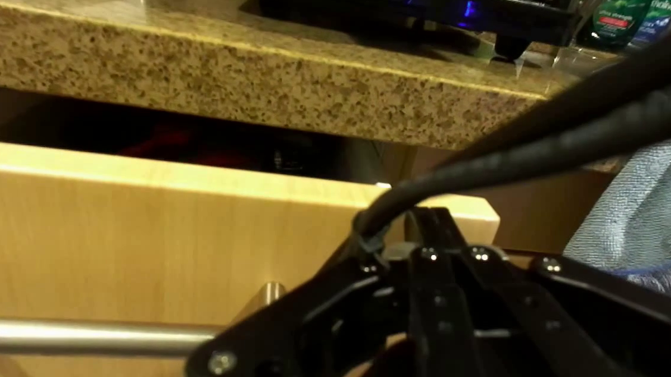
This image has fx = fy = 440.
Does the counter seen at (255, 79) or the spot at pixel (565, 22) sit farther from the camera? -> The spot at pixel (565, 22) is the farther one.
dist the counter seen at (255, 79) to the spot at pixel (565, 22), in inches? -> roughly 9.9 in
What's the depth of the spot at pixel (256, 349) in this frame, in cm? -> Close to 9.0 cm.
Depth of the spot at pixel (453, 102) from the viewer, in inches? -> 9.4 in or so.
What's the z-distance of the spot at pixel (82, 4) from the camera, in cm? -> 23.1 cm from the camera.
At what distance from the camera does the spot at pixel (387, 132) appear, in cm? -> Estimated at 24.3 cm.
